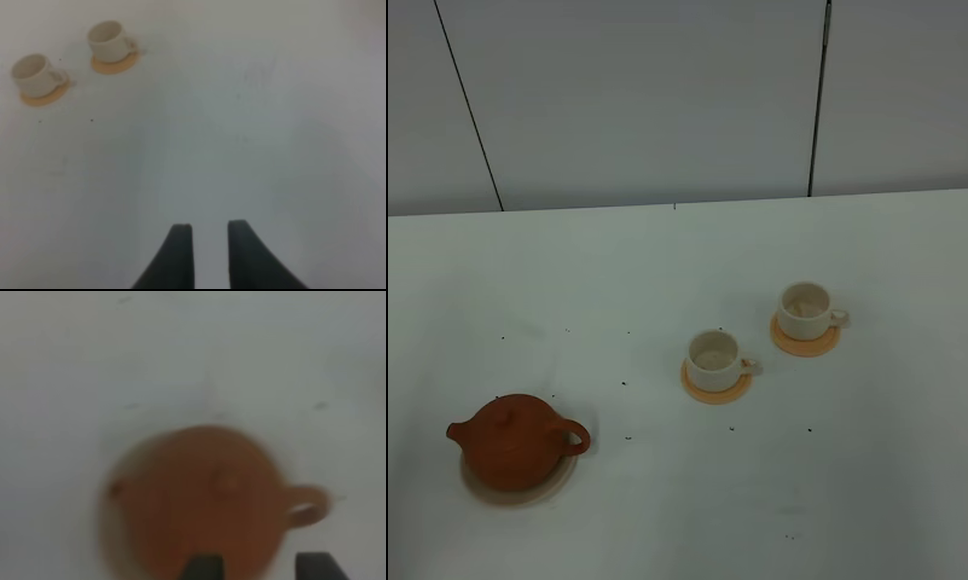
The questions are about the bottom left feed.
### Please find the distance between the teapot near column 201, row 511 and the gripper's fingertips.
about 20.5 cm

